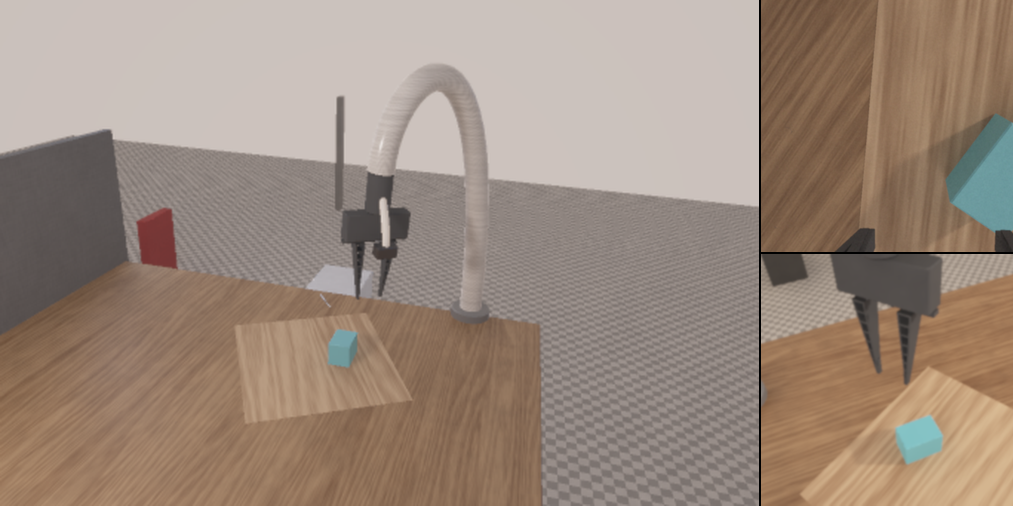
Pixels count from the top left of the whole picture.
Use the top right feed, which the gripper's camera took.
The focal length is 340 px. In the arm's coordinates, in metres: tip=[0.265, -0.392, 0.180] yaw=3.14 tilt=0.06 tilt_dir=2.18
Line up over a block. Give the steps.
Block: pixel (1002, 175)
Spot straight below the gripper: (929, 150)
Offset right in the picture ≈ 0.043 m
Offset up in the picture ≈ -0.005 m
Picture right, in the arm's axes = (cos(yaw), sin(yaw)) = (cos(3.14), sin(3.14)) = (-1.000, 0.002)
Picture up, in the arm's axes = (-sin(yaw), cos(yaw)) = (-0.002, -1.000)
Move = offset right × picture right + offset up × picture up = 0.043 × (-1.000, 0.002) + (-0.005) × (-0.002, -1.000) = (-0.043, 0.005) m
New position = tip + move = (0.265, -0.392) + (-0.043, 0.005) = (0.222, -0.387) m
Length of the move = √((-0.043)² + 0.005²) = 0.043 m
Already lined up (within 0.02 m)? 0.043 ≥ 0.02, so no
